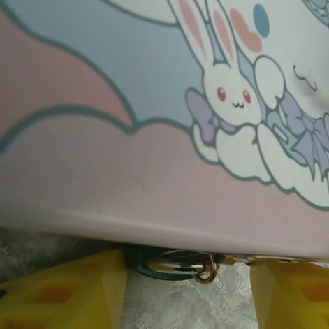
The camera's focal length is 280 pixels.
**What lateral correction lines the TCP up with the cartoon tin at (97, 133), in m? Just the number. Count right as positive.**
-0.014

